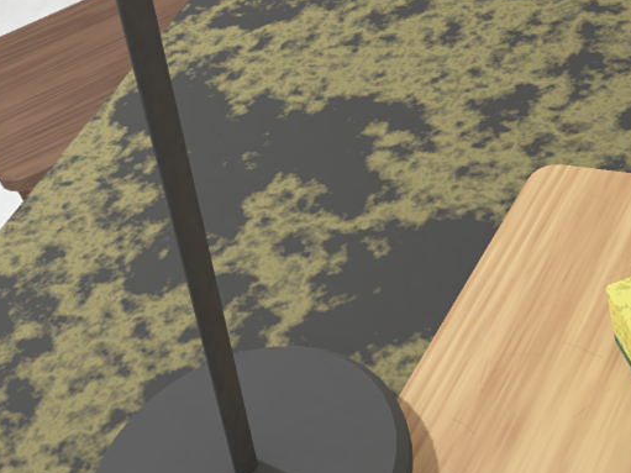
> How far is the spot at (588, 409) from where the picture was taken in centimeters?
55.8 centimetres
> How far is the spot at (334, 369) from where the picture was taken in centimeters?
60.1 centimetres
> How far is the spot at (203, 359) from where the picture was taken in centimeters?
66.2 centimetres
> How far is the spot at (127, 330) from where the picture was taken in centimeters?
69.9 centimetres
